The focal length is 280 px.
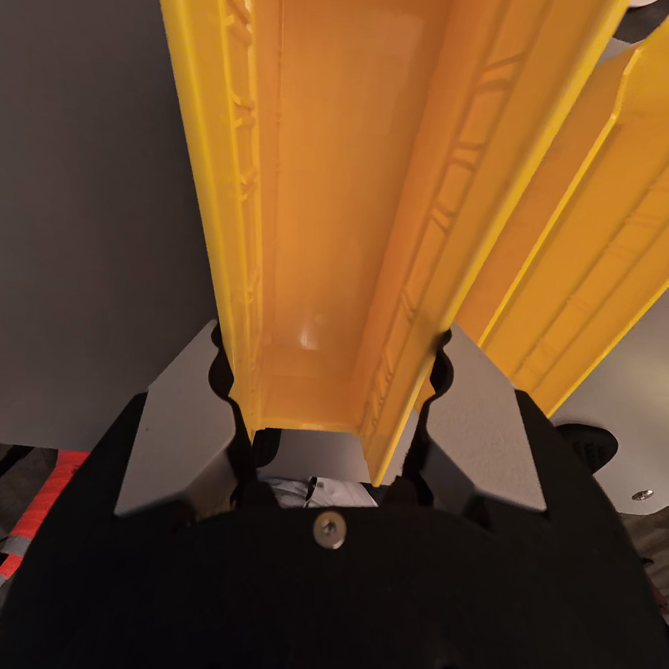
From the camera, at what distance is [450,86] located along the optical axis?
134 mm

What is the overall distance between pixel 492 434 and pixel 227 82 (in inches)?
5.42

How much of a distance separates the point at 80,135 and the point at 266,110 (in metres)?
0.20

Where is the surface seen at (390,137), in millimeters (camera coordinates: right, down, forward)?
(34, -122, 174)

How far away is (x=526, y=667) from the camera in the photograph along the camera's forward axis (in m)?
0.04

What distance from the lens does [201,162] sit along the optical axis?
91 millimetres

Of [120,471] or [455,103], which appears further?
[455,103]

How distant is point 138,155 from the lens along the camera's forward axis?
0.23 metres

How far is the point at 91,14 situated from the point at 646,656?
0.36m

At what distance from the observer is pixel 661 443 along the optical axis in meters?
0.45

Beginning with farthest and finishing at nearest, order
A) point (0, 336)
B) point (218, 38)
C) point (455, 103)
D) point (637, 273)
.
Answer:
point (0, 336)
point (637, 273)
point (455, 103)
point (218, 38)

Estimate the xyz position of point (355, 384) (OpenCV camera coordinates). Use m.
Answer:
(0.020, 0.046, 0.258)

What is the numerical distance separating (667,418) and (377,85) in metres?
0.59

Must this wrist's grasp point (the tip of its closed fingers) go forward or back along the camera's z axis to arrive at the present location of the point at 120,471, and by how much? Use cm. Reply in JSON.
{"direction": "back", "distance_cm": 9.0}

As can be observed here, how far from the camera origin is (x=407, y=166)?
0.598ft

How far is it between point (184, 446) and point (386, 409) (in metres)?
0.14

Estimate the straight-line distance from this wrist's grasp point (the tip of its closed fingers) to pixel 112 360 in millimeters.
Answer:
332

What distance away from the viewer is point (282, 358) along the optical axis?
25.8 cm

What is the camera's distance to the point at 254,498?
5.8 centimetres

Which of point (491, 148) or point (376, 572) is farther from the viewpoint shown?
point (491, 148)

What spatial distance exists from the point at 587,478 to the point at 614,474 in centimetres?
64.2

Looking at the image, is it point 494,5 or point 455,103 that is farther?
point 455,103

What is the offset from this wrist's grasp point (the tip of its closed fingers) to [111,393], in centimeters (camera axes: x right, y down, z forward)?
(-29.2, 9.0, 21.6)

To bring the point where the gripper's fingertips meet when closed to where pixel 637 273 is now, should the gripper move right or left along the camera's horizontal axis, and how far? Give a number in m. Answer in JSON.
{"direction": "right", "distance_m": 0.222}

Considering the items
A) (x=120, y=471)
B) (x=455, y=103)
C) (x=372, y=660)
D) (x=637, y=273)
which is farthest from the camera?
(x=637, y=273)

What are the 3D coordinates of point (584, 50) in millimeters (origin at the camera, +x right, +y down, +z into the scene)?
(64, -73, 72)

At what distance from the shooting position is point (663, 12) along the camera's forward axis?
194mm
